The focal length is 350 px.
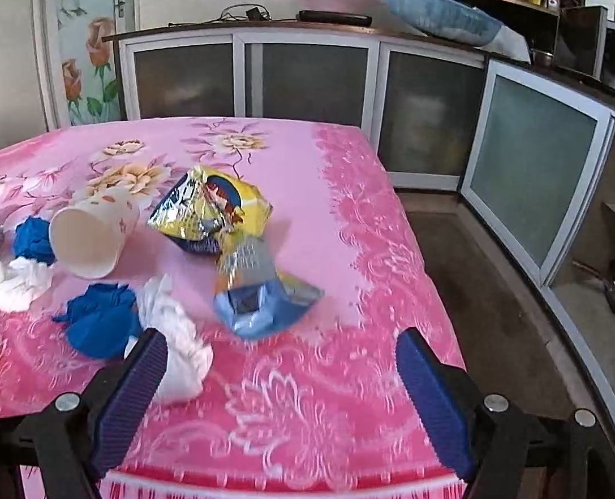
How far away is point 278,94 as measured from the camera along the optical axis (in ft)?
3.728

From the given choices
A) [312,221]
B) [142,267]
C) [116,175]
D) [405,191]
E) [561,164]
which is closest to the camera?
[142,267]

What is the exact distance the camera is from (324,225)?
374 millimetres

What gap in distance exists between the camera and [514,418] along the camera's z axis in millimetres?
68

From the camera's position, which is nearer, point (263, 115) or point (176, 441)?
point (176, 441)

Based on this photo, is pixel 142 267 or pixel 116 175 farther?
pixel 116 175

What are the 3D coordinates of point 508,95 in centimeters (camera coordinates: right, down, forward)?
(72.7, -53.8, 100.3)

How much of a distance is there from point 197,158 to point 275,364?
0.367m

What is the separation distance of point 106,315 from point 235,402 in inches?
4.13

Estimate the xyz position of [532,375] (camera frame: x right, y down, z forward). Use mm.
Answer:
(663, 370, 814)

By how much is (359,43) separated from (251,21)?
1.214 feet

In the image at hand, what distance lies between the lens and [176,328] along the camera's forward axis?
7.76 inches

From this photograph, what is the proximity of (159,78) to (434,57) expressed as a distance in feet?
3.294

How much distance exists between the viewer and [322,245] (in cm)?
34.5

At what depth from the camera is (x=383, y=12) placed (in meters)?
1.182

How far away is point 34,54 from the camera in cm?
126.5

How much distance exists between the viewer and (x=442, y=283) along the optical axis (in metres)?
1.119

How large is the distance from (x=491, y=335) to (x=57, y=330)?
42.10 inches

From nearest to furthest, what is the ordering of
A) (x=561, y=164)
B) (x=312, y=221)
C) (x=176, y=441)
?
(x=176, y=441), (x=312, y=221), (x=561, y=164)

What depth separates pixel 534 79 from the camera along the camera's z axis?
32.98 inches

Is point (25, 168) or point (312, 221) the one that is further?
point (25, 168)

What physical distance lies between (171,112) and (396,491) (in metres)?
1.294

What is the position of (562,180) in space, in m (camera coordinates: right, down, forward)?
(0.748, -0.191, 0.800)
